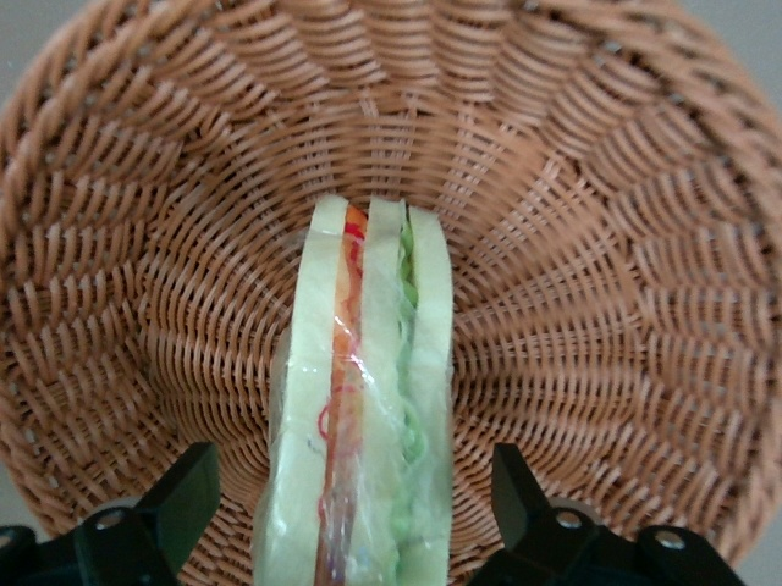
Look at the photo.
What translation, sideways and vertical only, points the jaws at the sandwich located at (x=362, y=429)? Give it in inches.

right 0.1, then up 0.9

